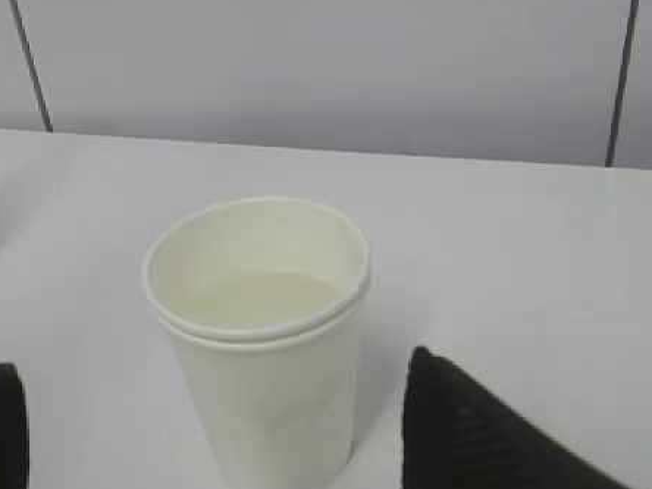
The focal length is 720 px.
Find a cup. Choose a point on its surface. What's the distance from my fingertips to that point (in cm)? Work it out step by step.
Where the fingertips would meet: at (213, 400), depth ~ 12.1 cm
Cup: at (257, 282), depth ~ 27.7 cm
Forward = object depth - fingertip depth = 27.7 - 12.1 = 15.6 cm
Right of the fingertips ~ 1.5 cm
Down from the fingertips ~ -1.3 cm
Total distance = sqrt(forward**2 + right**2 + down**2) = sqrt(15.6**2 + 1.5**2 + (-1.3)**2) = 15.7 cm
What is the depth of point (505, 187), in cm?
42.4
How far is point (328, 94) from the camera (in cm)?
50.0
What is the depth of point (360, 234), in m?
0.241
